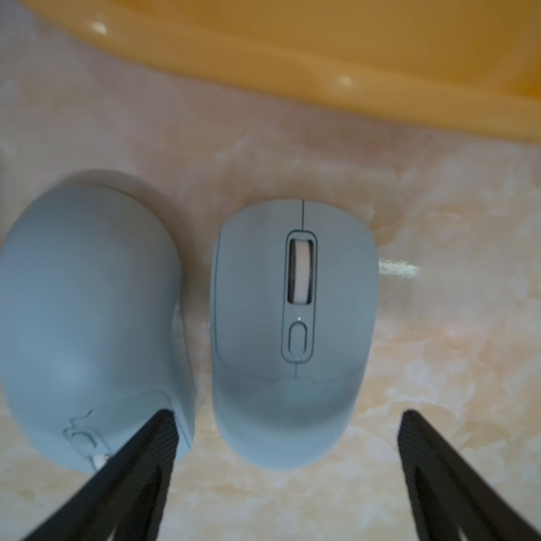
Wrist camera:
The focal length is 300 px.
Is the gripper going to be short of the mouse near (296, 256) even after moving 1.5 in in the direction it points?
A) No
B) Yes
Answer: A
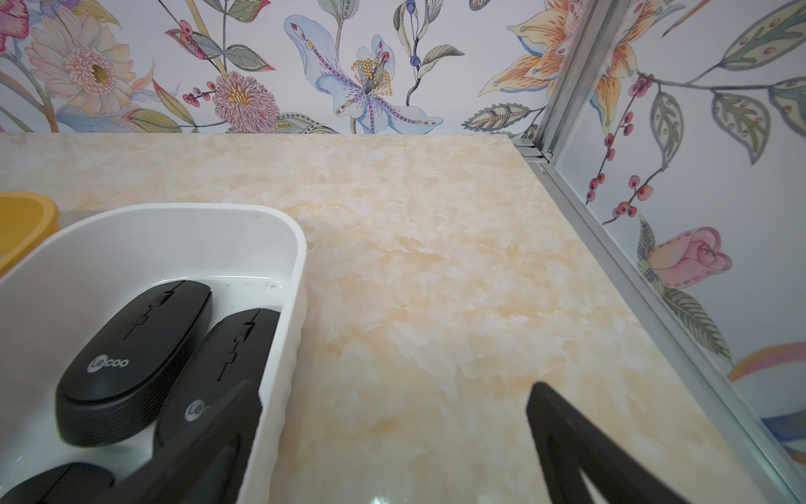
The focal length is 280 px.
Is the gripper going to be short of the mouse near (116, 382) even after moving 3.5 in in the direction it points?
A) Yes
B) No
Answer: B
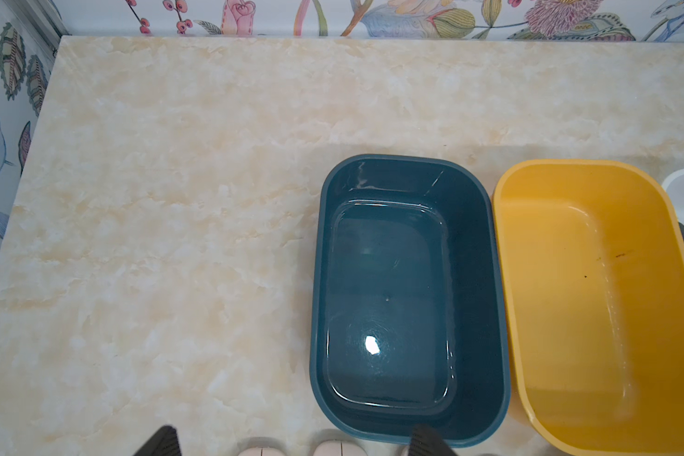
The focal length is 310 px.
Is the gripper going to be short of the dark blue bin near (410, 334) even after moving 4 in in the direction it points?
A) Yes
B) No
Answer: A
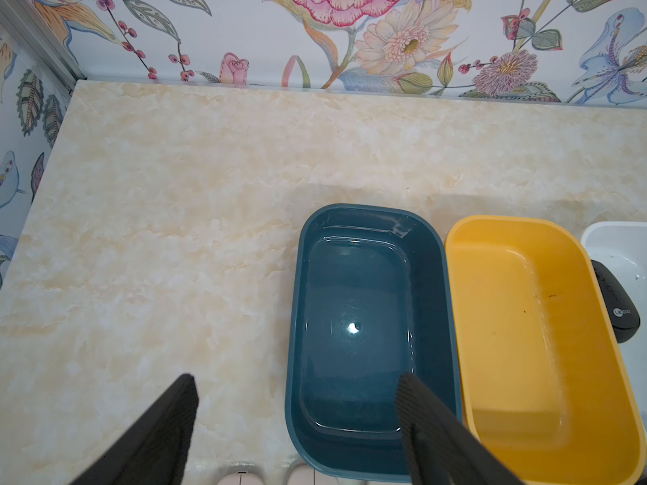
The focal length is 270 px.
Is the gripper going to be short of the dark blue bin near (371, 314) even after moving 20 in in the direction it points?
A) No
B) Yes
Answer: A
